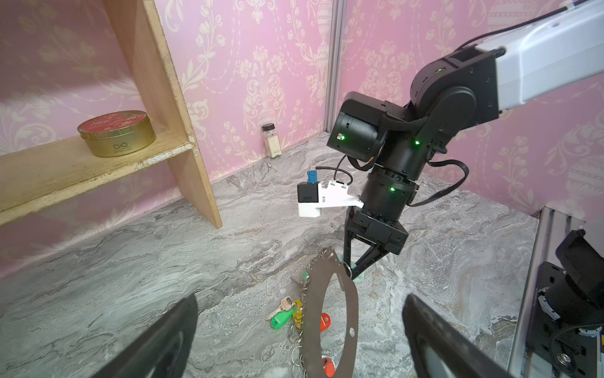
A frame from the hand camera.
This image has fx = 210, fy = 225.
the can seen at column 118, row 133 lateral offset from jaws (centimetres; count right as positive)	-28
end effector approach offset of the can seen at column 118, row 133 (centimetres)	28
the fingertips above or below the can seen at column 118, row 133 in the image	below
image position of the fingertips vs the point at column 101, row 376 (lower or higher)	higher
